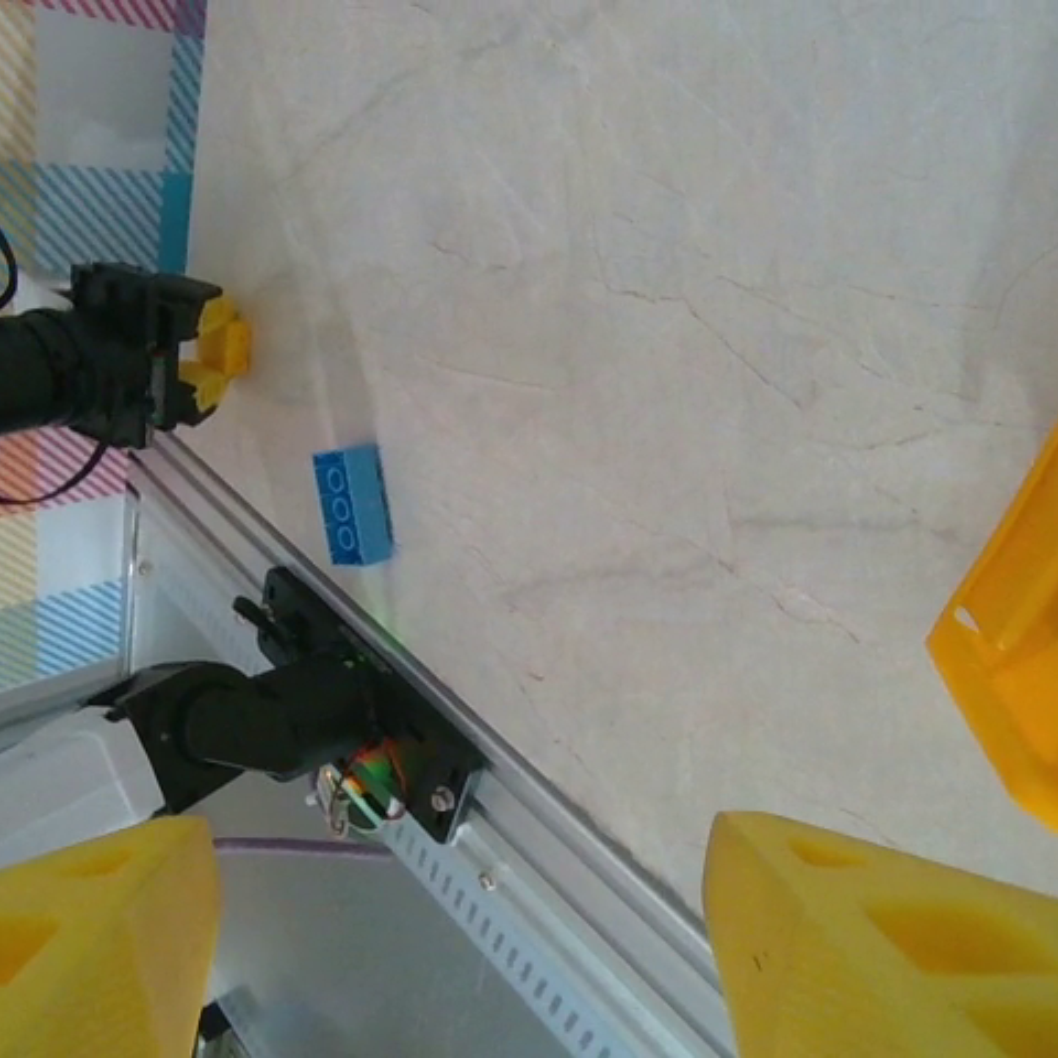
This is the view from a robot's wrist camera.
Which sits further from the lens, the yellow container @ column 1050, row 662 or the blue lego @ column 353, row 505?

the blue lego

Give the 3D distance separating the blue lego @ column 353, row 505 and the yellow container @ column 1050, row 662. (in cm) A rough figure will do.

about 31 centimeters

